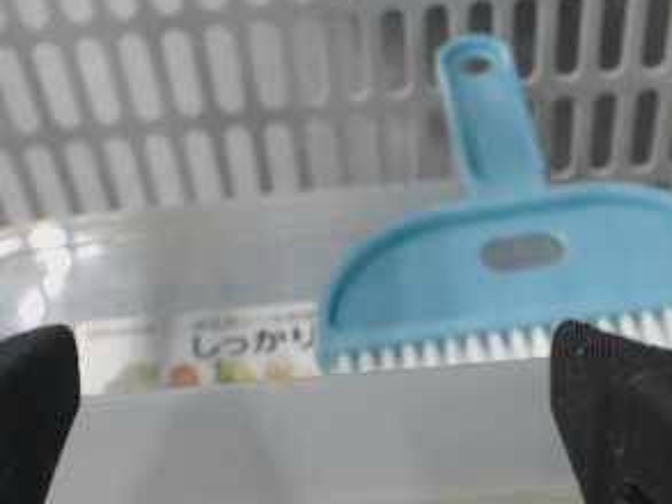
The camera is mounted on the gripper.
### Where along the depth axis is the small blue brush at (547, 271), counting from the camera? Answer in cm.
Roughly 41.9 centimeters

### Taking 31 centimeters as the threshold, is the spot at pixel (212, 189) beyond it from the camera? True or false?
True

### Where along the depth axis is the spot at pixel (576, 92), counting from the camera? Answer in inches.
Roughly 20.5 inches

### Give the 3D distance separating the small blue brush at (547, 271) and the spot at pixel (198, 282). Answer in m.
Roughly 0.119 meters

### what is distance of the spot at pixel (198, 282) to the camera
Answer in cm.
Roughly 47.9 centimeters

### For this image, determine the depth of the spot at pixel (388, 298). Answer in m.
Roughly 0.415 meters

